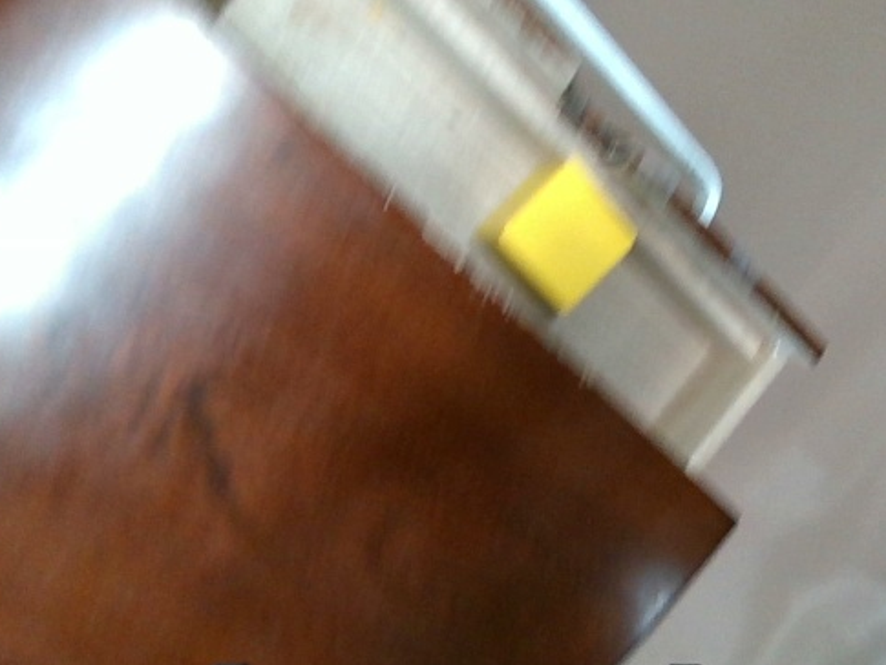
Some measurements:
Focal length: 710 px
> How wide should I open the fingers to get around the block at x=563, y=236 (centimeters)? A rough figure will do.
About 6 centimeters
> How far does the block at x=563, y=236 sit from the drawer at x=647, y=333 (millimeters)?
About 100 millimeters
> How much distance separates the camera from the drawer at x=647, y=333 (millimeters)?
About 404 millimeters
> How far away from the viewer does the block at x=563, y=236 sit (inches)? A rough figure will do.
About 13 inches
